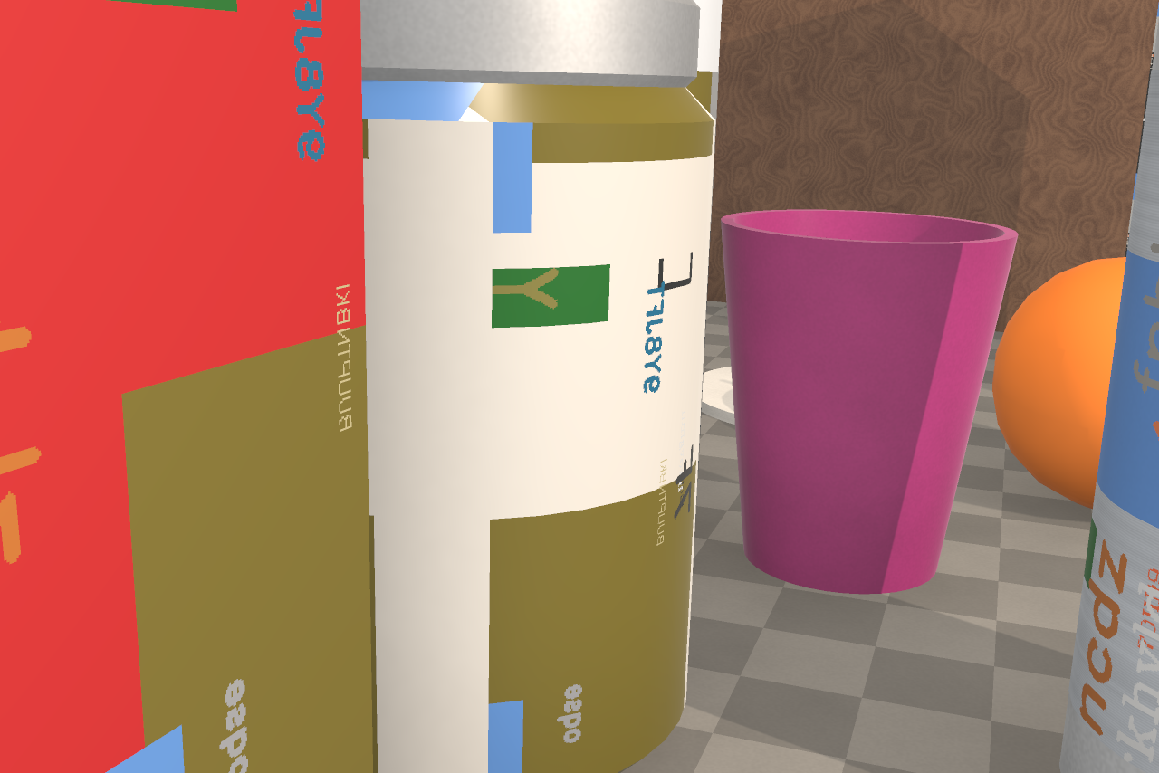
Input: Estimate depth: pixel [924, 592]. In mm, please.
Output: 302 mm
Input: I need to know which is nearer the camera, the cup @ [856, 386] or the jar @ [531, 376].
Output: The jar
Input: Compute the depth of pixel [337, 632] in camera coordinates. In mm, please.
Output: 150 mm
